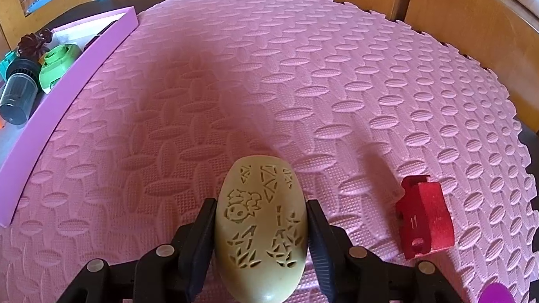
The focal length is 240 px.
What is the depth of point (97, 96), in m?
0.188
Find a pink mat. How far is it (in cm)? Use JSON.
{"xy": [227, 88], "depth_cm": 19.1}
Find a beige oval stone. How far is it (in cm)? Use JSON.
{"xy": [261, 237], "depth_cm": 9.2}
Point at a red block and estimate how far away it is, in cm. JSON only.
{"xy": [425, 217], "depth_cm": 9.1}
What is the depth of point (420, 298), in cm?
5.0
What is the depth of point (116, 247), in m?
0.109
